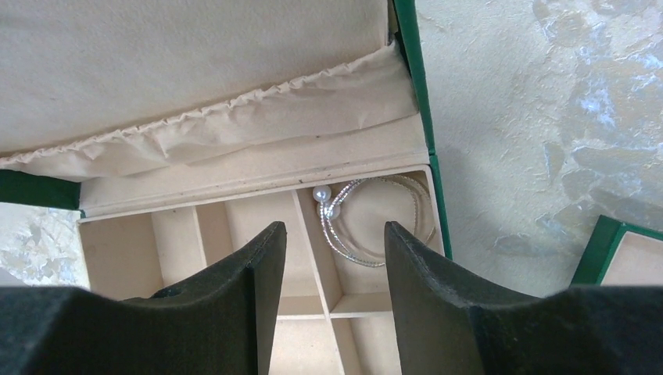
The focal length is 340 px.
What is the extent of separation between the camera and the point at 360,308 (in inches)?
7.85

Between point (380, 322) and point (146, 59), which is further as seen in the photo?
point (380, 322)

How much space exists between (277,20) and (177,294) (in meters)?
0.072

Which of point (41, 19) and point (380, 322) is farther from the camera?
point (380, 322)

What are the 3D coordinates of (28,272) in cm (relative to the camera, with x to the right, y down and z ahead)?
(-30.0, 7.7, 32.5)

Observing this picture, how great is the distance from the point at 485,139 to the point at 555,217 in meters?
0.060

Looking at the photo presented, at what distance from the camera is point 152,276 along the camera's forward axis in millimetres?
264

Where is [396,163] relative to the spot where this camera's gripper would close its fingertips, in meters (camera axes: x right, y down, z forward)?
(0.029, -0.029, 0.009)

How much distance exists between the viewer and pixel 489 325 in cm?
4.7

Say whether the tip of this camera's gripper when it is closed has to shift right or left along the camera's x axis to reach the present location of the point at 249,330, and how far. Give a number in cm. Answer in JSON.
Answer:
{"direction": "left", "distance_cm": 2.1}

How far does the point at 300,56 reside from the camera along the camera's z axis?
107mm

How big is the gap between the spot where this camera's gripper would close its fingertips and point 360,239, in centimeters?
7.6

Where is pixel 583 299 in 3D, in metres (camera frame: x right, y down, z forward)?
(0.025, 0.011, 0.033)

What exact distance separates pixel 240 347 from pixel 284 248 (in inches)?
2.34

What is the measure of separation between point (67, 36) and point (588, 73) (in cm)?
23.1

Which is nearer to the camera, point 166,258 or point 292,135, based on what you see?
point 292,135

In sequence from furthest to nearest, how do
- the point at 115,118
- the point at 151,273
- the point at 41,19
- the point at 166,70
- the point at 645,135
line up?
the point at 151,273 > the point at 645,135 > the point at 115,118 > the point at 166,70 > the point at 41,19

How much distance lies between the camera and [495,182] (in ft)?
0.664

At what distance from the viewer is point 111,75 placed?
107 mm

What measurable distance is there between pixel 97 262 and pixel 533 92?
0.292m

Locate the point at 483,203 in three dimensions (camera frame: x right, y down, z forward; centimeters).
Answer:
(8.8, 0.6, 20.5)

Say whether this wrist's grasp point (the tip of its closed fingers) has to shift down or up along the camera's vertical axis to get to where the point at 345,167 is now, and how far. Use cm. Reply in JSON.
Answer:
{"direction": "up", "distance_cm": 2.8}

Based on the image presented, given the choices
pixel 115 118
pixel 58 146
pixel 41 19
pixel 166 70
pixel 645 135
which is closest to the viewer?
pixel 41 19

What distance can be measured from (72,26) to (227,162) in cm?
10.1

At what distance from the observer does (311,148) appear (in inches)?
6.66

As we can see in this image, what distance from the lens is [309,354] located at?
24.2cm

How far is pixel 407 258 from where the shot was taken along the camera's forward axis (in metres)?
0.100
